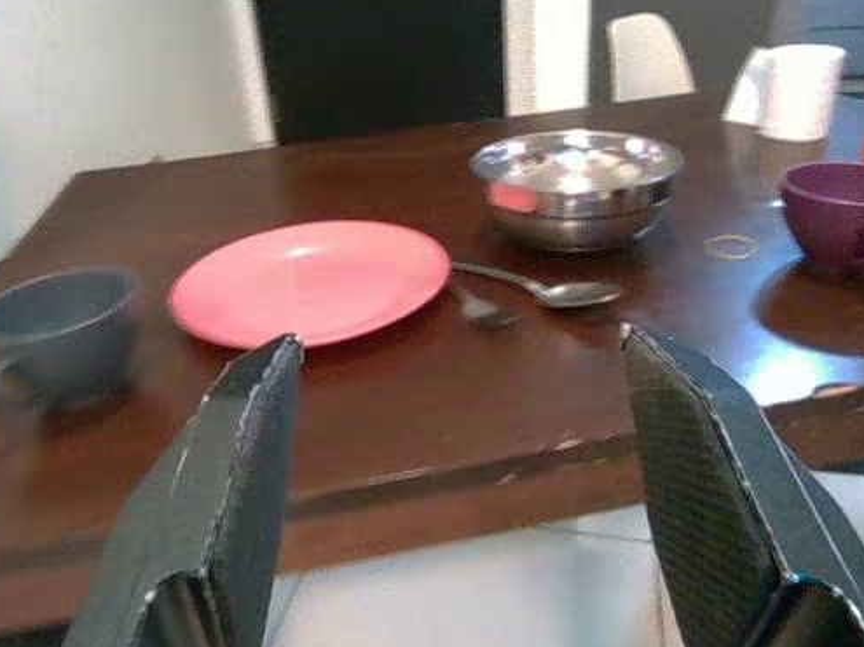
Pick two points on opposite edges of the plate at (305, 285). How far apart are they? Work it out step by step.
Real size ≈ 21.2 cm
Edges: (170, 308), (451, 262)
Apparent size = √((451 - 170)² + (308 - 262)²) = 285 px
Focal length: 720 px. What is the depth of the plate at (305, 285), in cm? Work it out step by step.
Distance = focal length · real size / apparent size = 720 · 21.2 / 285 = 53.6 cm
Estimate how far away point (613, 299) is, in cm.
51.0
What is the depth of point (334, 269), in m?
0.59
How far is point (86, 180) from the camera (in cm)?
94.9
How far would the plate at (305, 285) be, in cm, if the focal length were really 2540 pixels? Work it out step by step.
Distance = focal length · real size / apparent size = 2540 · 21.2 / 285 = 188.9 cm
